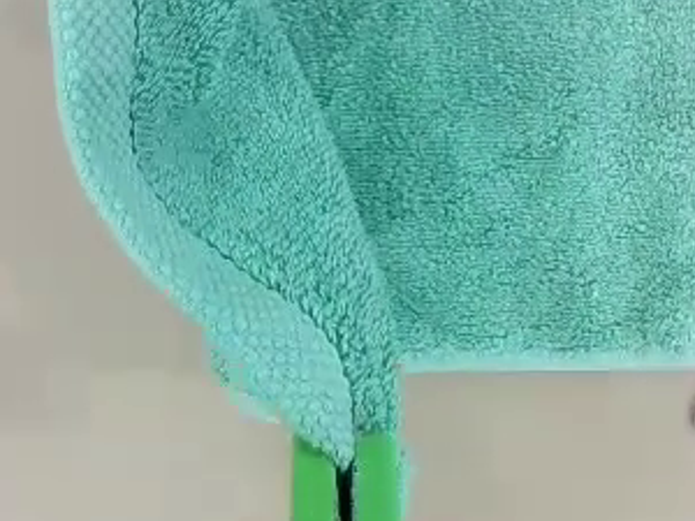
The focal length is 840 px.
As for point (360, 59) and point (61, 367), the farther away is point (61, 367).
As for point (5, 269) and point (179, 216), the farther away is point (5, 269).
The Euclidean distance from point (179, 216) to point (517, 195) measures 0.142m.
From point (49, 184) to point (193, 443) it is 0.103m.
